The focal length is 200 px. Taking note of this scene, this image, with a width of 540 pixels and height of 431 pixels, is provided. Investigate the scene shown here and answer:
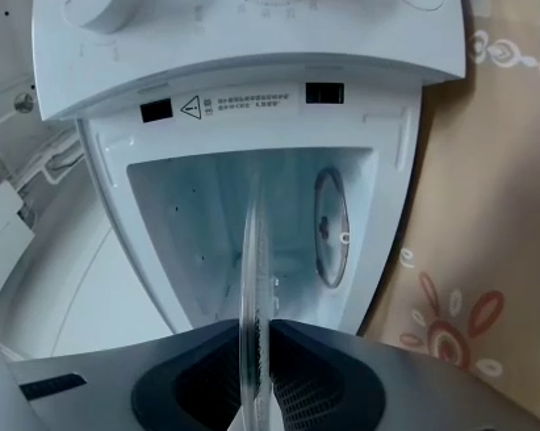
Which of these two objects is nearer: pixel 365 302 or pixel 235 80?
pixel 235 80

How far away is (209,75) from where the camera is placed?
85 mm

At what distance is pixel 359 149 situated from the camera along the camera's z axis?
137 millimetres

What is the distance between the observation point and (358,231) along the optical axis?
155 mm

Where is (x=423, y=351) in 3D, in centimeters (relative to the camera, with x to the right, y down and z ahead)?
(12.3, 10.6, 11.5)

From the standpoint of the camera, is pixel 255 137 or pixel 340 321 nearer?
pixel 255 137

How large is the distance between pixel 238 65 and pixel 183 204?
223 mm

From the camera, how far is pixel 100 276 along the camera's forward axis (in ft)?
3.184

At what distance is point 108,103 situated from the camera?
0.298 ft

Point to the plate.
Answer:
(254, 304)

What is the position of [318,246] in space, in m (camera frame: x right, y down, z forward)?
(0.083, 0.052, 0.331)

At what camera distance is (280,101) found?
10.3cm

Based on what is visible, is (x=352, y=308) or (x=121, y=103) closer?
(x=121, y=103)

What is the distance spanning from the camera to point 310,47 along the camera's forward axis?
65 millimetres

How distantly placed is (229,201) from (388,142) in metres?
0.340

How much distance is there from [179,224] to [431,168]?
0.271 metres

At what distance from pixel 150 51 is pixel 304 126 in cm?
8.6

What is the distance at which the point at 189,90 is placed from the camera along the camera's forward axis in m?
0.099
